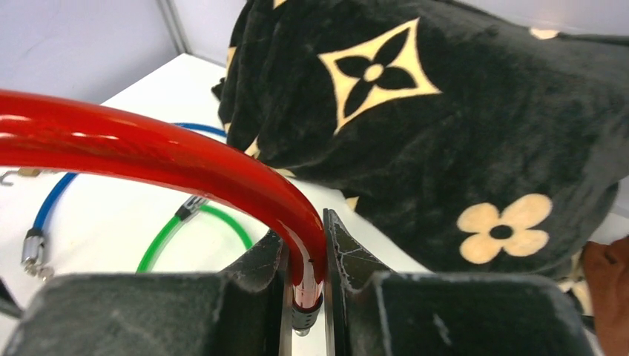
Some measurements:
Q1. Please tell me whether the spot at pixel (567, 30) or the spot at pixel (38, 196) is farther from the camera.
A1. spot at pixel (38, 196)

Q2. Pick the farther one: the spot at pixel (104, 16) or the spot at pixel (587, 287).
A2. spot at pixel (104, 16)

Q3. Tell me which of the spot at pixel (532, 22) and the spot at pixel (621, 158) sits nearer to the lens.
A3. spot at pixel (621, 158)

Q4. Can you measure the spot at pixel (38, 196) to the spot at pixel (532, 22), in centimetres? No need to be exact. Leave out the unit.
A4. 83

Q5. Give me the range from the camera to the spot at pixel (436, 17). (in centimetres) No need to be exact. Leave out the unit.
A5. 39

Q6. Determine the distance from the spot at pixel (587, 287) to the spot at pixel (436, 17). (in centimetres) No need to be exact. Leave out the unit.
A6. 38

